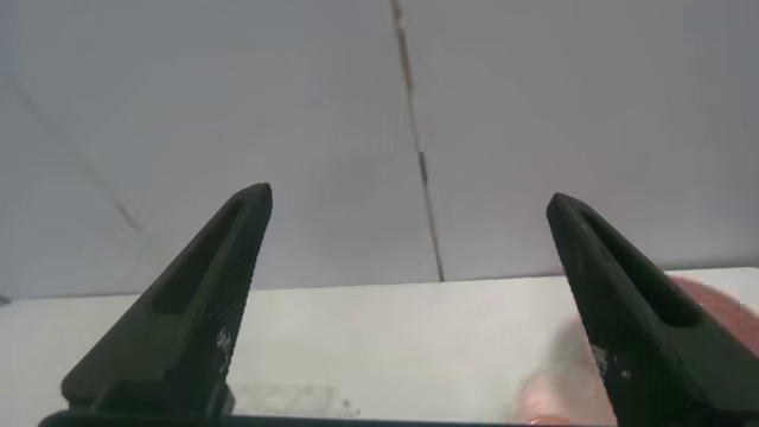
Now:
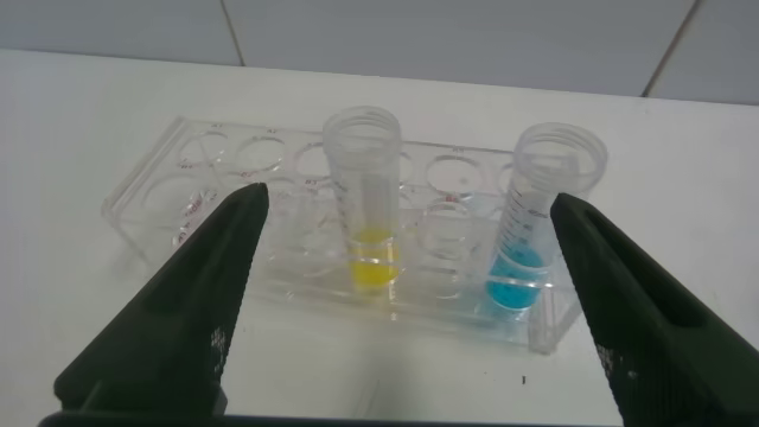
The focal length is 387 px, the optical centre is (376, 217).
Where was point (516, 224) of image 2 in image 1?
out of view
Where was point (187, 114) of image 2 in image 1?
hidden
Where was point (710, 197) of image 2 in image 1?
[463, 360]
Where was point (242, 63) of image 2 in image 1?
hidden
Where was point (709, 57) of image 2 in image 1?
[462, 257]
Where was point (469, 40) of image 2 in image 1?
[319, 266]
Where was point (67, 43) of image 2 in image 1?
[81, 293]
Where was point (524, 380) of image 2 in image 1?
out of view
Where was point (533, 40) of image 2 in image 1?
[355, 262]
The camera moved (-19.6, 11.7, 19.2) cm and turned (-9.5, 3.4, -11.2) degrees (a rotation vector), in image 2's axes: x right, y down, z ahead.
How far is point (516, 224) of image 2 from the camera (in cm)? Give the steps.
In image 1: out of view, so can't triangulate
Estimated depth ≈ 15.7 cm
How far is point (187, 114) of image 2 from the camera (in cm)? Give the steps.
In image 1: hidden, so can't triangulate
Estimated depth ≈ 35.9 cm
